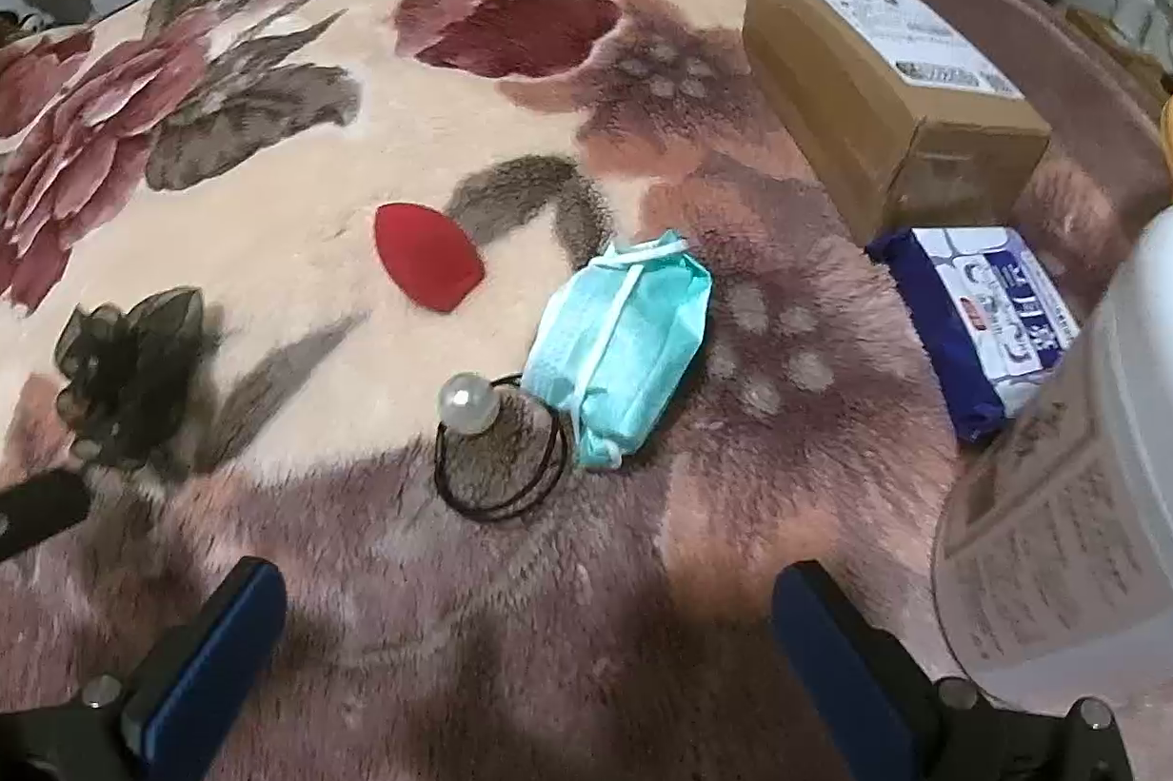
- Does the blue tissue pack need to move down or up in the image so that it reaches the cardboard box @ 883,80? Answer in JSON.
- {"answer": "up"}
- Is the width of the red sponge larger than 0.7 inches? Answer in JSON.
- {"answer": true}
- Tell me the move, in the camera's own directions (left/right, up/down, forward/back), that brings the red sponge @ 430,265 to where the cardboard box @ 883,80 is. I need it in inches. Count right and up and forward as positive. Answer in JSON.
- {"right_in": 7.1, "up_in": 2.6, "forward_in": -3.0}
